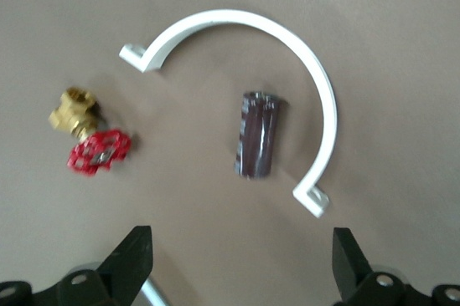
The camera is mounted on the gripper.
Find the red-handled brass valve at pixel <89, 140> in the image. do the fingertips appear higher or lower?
lower
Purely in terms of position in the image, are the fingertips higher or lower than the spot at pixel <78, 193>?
lower
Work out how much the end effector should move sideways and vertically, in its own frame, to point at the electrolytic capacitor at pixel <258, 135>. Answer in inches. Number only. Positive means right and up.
0.3, 1.9
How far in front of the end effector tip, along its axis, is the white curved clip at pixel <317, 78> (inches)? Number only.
2.5
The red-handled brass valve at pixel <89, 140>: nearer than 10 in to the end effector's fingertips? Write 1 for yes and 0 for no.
1
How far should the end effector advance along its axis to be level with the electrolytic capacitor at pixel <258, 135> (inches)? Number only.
3.0
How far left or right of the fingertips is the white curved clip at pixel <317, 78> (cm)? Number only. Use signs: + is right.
4.7
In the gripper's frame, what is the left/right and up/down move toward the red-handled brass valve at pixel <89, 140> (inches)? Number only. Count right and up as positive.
-5.0, 1.6
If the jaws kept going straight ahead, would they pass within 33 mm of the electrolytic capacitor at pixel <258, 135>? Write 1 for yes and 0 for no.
0
